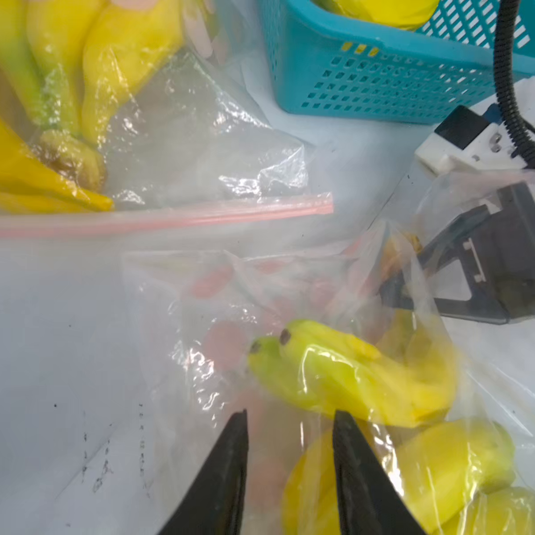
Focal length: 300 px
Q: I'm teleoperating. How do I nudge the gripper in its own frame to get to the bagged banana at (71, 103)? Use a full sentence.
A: The hand-frame displacement from the fingertips to the bagged banana at (71, 103) is 11.3 cm left, 8.6 cm up and 10.9 cm forward.
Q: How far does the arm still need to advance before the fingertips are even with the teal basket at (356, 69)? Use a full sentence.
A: Along the tool axis, the teal basket sits beyond the tool tip by 18.8 cm.
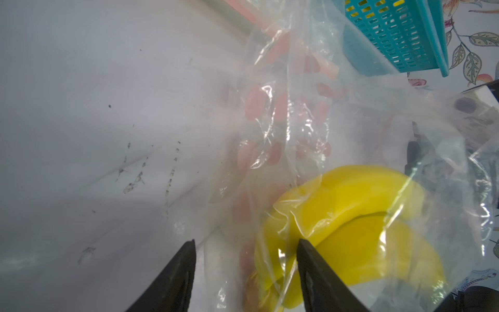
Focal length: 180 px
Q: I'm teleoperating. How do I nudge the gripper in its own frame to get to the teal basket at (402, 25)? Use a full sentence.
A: The hand-frame displacement from the fingertips to the teal basket is 18.4 cm right, 11.9 cm up and 18.4 cm forward.
